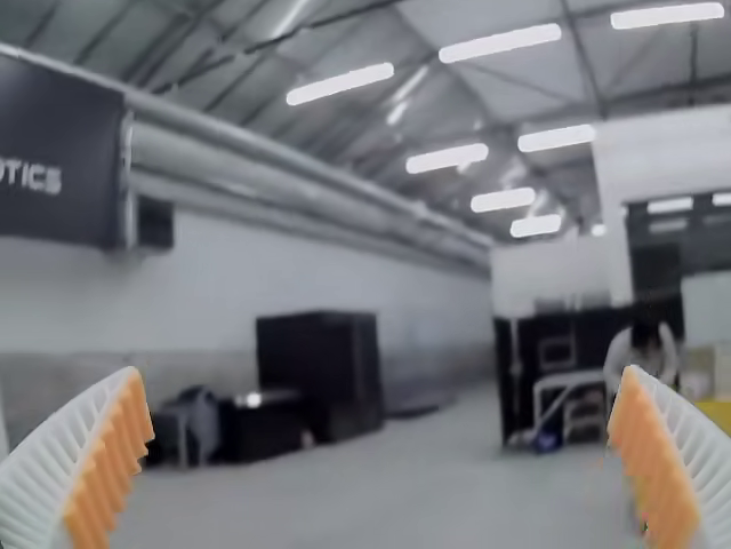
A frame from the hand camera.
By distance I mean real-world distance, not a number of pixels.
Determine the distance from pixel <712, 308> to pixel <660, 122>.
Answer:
2.23 meters.
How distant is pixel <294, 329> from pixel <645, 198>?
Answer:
4.43 meters.
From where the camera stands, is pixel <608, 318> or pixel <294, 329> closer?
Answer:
Pixel <608, 318>.
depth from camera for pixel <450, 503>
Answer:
4.75 meters.
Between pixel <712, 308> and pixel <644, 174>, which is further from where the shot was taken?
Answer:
Pixel <644, 174>.
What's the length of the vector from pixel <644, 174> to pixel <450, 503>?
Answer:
4.09 meters.
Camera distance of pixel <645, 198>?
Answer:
6.25 meters.
